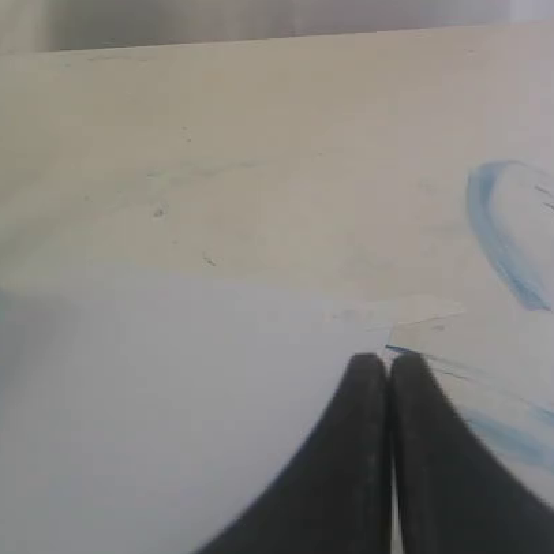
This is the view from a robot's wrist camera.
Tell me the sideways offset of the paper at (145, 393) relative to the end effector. About 0.107 metres left.
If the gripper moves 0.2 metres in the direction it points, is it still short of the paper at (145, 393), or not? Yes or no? no
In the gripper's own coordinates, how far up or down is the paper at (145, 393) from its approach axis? Shift 0.110 metres down.
